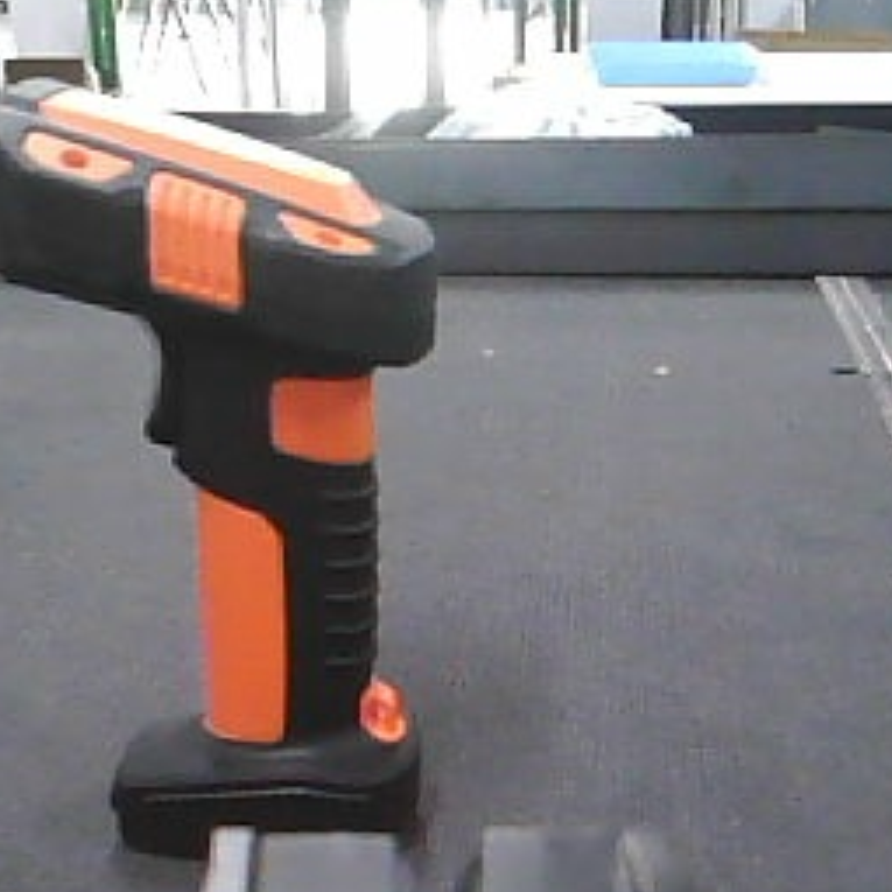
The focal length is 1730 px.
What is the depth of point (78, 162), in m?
0.380
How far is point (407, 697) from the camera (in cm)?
52.6
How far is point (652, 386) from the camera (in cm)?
82.7
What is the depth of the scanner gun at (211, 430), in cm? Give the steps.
True size ≈ 17.3 cm
Endpoints: (211, 127), (211, 841)
Size in pixels = 841 − 127 = 714 px
Depth = focal length × true size / size in pixels = 1730 × 17.3 / 714 = 41.9 cm
